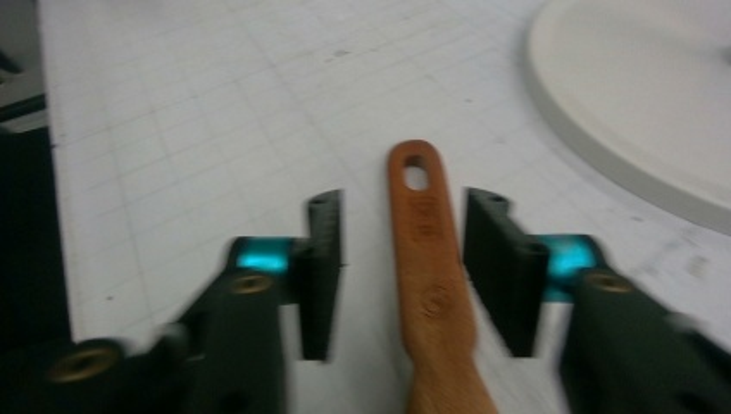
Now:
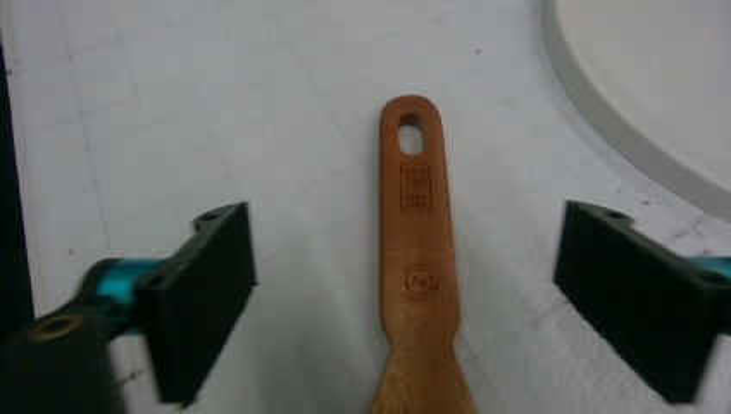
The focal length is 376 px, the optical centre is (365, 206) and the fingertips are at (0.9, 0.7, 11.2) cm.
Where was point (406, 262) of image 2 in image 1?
[421, 284]
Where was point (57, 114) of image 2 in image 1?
[97, 178]
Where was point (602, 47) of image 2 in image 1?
[576, 88]
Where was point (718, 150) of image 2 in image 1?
[693, 168]
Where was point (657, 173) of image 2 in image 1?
[643, 192]
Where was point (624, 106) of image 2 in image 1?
[603, 135]
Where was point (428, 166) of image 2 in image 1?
[434, 199]
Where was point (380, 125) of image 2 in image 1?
[387, 166]
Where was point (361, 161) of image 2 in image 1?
[373, 200]
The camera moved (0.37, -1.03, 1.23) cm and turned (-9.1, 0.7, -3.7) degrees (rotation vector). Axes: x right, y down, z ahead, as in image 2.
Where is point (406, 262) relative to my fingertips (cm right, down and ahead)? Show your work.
In image 1: (421, 284)
Lens distortion: small
Corrected for the turn = (421, 284) rotated by (9.1, -0.7, 3.7) degrees = (412, 226)
Parallax in y = 226 - 262 = -36 px
Pixels from centre = 226 - 206 = 20 px
Depth = (focal length × move down - pixels from centre × move ahead) / parallax = (376 × (-1.03) - 20 × 1.23) / (-36) = (-387.28 - 24.6) / (-36) = -411.88 / (-36) = 11.4 cm
Right of the camera = (x - centre x) × depth / focal length = (406 - 365) × 11.4 / 376 = 1.2 cm
Down from the camera = (y - centre y) × depth / focal length = (262 - 206) × 11.4 / 376 = 1.7 cm
Offset = (right, down, depth) - fingertips = (1.2, 1.7, 11.4) - (0.9, 0.7, 11.2) = (0.3, 1.0, 0.2) cm
If I closed now, would that point be between the fingertips? maybe
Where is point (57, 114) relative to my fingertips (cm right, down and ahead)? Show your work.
In image 1: (97, 178)
Lens distortion: small
Corrected for the turn = (97, 178) rotated by (9.1, -0.7, 3.7) degrees = (87, 98)
Parallax in x = 87 - 57 = 30 px
Pixels from centre = 87 - 365 = -278 px
Depth = (focal length × move right - pixels from centre × move ahead) / parallax = (376 × 0.37 - (-278) × 1.23) / 30 = (139.12 - (-341.94)) / 30 = 481.06 / 30 = 16.0 cm
Right of the camera = (x - centre x) × depth / focal length = (57 - 365) × 16.0 / 376 = -13.1 cm
Down from the camera = (y - centre y) × depth / focal length = (114 - 206) × 16.0 / 376 = -3.9 cm
Offset = (right, down, depth) - fingertips = (-13.1, -3.9, 16.0) - (0.9, 0.7, 11.2) = (-14.0, -4.6, 4.8) cm
If I closed now, would that point be between the fingertips? no
